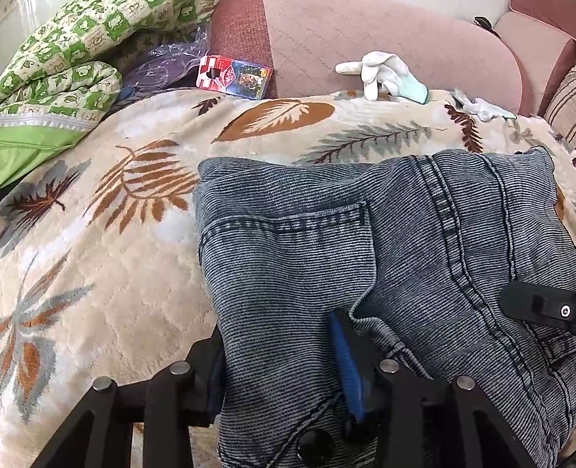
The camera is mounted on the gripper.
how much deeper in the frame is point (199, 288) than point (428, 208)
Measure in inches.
by 1.4 inches
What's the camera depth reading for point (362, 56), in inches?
That's 14.3 inches.
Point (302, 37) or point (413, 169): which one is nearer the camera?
The nearer one is point (413, 169).
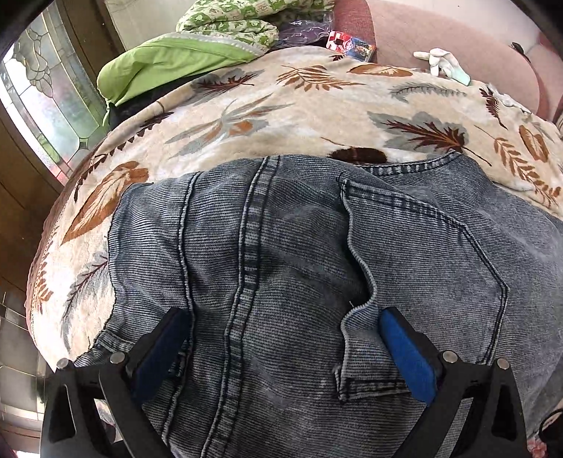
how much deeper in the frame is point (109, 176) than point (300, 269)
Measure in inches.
by 5.9 inches
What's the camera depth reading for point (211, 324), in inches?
That's 3.6 inches.
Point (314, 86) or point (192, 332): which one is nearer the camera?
The nearer one is point (192, 332).
